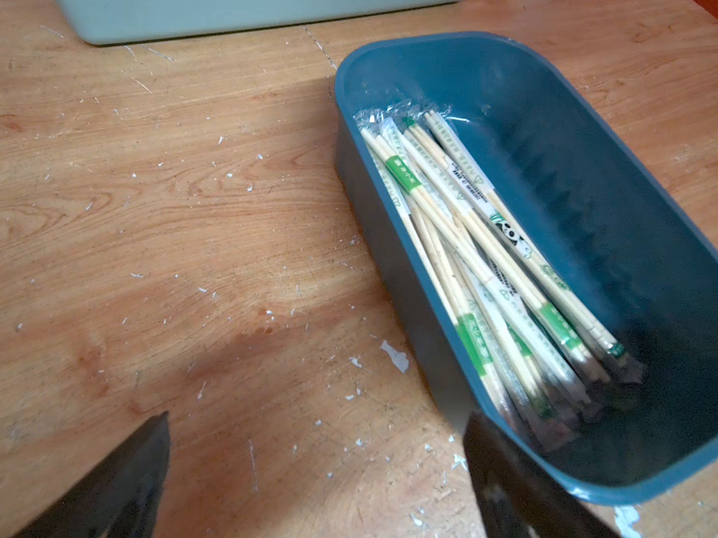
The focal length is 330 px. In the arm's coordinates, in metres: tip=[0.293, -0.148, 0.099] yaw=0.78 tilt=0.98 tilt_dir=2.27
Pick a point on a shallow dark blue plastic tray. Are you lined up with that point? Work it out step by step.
Shallow dark blue plastic tray: at (607, 226)
Where the gripper would land if it went straight down: (295, 434)
Error right in the picture ~ 0.198 m
Error up in the picture ~ 0.112 m
Picture right, in the arm's axes = (cos(yaw), sin(yaw)) = (cos(0.78), sin(0.78)) = (0.711, 0.703)
Picture up, in the arm's axes = (-sin(yaw), cos(yaw)) = (-0.703, 0.711)
Move = error right * picture right + error up * picture up = 0.198 * (0.711, 0.703) + 0.112 * (-0.703, 0.711) = (0.062, 0.219) m
New position = tip + move = (0.293, -0.148) + (0.062, 0.219) = (0.355, 0.071) m
Distance to move = sqrt(0.062**2 + 0.219**2) = 0.228 m
Lined up (within 0.02 m)? 0.228 >= 0.02, so no
